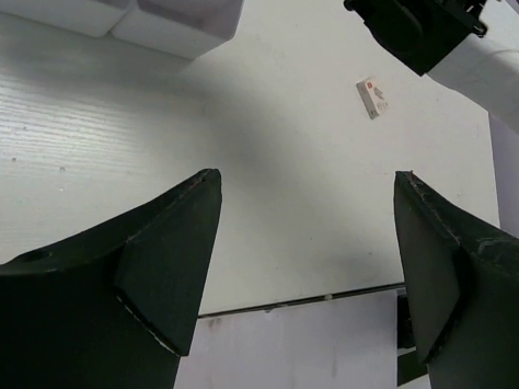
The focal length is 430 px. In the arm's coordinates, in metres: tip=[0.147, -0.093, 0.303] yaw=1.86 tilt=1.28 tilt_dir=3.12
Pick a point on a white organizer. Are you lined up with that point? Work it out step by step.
White organizer: pixel (172, 23)
Where the gripper would land, going straight down: (68, 218)
Offset right in the picture ≈ 0.040 m
Offset up in the picture ≈ 0.165 m
Picture right, in the arm's axes = (cos(yaw), sin(yaw)) = (cos(1.86), sin(1.86)) = (-0.285, 0.958)
Picture up, in the arm's axes = (-sin(yaw), cos(yaw)) = (-0.958, -0.285)
Move = offset right · picture right + offset up · picture up = 0.040 · (-0.285, 0.958) + 0.165 · (-0.958, -0.285) = (-0.169, -0.009) m
Target = tip + move = (0.147, -0.093) + (-0.169, -0.009) = (-0.022, -0.102) m
Length of the move = √((-0.169)² + (-0.009)²) = 0.169 m
Lined up (within 0.02 m)? 0.169 ≥ 0.02, so no
